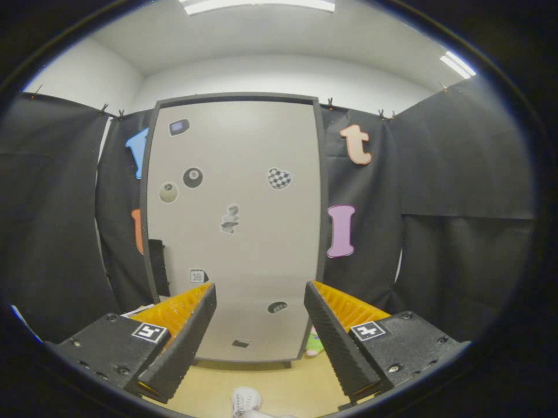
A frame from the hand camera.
- the spot at pixel (377, 239) distance from viewpoint: 956 mm
- the spot at pixel (186, 125) to the spot at pixel (377, 239) straight line: 1069 mm
- the spot at pixel (189, 139) distance from lens: 342 mm
- the spot at pixel (152, 268) distance to camera: 317 mm
- deeper of the spot at pixel (186, 125) and the spot at pixel (115, 158): the spot at pixel (115, 158)
- the spot at pixel (113, 137) vs the spot at pixel (264, 330) farther: the spot at pixel (113, 137)
- the spot at pixel (264, 330) / the spot at pixel (115, 158) distance: 1221 mm
